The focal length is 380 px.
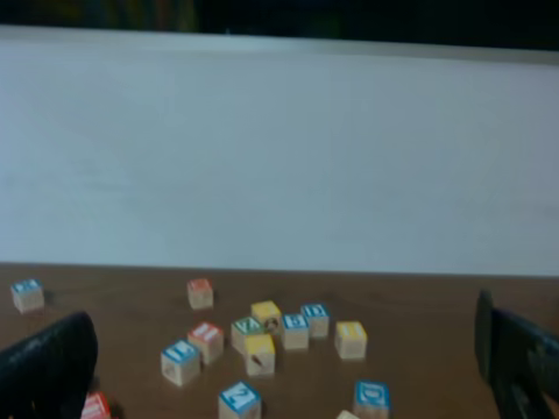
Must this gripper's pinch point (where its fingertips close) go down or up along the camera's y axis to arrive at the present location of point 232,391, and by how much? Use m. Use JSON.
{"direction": "down", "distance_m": 0.140}

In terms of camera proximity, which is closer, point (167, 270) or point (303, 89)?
point (303, 89)

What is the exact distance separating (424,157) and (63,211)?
1.959ft

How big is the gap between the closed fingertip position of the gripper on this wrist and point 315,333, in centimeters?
41.4

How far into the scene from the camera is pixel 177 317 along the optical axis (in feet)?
1.715

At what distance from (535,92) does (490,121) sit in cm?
7.9

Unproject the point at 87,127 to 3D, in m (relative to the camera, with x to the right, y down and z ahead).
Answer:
(-0.296, -0.127, 0.584)

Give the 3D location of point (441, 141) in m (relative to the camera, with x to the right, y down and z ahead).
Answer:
(0.261, -0.109, 0.603)

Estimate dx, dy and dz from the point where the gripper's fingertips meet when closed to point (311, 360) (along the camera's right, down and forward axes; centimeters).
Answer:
(3.8, 14.6, 35.6)

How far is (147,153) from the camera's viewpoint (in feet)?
1.959

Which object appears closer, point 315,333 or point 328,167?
point 315,333

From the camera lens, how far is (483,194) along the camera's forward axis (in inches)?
24.87

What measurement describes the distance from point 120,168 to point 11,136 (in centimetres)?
17.1

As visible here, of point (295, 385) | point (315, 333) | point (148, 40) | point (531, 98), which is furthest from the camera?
point (531, 98)

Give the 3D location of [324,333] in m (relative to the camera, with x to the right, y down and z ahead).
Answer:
(0.058, 0.161, 0.490)

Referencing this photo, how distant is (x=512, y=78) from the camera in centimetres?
57.8

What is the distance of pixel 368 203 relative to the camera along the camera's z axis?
0.630 meters

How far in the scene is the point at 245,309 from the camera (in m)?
0.547

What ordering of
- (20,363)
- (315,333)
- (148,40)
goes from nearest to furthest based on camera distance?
(20,363)
(315,333)
(148,40)

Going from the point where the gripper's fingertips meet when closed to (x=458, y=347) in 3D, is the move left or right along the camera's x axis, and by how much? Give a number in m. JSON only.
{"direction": "right", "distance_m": 0.230}

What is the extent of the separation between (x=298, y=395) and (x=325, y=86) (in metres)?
0.424

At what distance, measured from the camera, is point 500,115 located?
0.594 metres

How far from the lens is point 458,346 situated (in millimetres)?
485

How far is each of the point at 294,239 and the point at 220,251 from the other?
128mm

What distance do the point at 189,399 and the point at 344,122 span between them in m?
0.433

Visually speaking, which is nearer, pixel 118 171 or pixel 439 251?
pixel 118 171

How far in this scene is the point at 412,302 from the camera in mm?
582
